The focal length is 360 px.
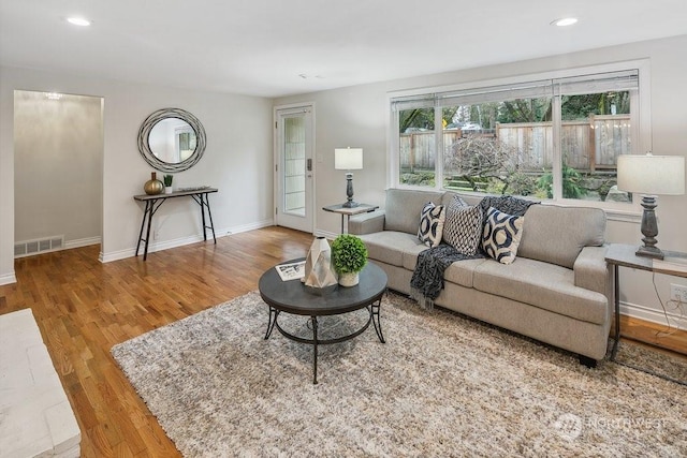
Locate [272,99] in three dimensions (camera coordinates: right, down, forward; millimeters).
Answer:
(-1213, -2206, 6188)

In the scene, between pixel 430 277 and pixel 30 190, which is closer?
pixel 430 277

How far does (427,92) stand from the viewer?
13.7ft

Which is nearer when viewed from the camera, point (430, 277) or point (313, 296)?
point (313, 296)

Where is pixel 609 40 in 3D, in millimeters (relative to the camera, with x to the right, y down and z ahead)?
(2064, -1468, 2830)

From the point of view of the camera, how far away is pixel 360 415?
6.13ft

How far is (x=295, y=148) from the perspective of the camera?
19.8 feet

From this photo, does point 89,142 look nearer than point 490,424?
No

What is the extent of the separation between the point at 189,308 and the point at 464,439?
2.44m

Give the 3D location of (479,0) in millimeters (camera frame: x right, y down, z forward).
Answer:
(802, -1350, 2150)

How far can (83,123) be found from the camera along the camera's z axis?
203 inches

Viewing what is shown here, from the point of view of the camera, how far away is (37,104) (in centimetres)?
477

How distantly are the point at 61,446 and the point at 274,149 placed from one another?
5588 mm

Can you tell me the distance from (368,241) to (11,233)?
12.2ft

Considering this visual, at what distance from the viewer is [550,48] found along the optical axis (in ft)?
10.2

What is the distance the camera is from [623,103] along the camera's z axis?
9.80 feet

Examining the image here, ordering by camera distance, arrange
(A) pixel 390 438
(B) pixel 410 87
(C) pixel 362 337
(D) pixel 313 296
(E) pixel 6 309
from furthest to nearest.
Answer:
(B) pixel 410 87 > (E) pixel 6 309 > (C) pixel 362 337 > (D) pixel 313 296 > (A) pixel 390 438

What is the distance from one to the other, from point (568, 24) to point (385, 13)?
128cm

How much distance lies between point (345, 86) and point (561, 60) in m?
2.62

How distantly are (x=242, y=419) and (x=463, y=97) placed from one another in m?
3.60

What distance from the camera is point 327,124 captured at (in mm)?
5348

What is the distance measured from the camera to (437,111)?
4148mm

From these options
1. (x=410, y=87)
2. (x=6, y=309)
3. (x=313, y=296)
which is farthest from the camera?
(x=410, y=87)
